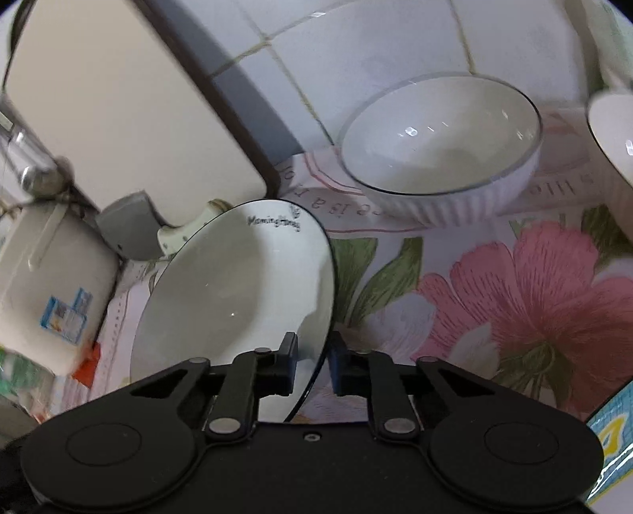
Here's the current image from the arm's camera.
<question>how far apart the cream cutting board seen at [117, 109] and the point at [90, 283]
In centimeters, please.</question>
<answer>26.7 cm</answer>
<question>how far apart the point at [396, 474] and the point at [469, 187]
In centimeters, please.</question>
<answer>10.7 cm</answer>
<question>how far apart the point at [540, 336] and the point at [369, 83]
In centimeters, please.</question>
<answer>22.9 cm</answer>
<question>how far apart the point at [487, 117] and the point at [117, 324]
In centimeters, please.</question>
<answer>44.2 cm</answer>
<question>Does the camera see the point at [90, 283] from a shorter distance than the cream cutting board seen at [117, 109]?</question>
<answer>No</answer>
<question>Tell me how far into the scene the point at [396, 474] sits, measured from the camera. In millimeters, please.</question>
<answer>41 mm</answer>
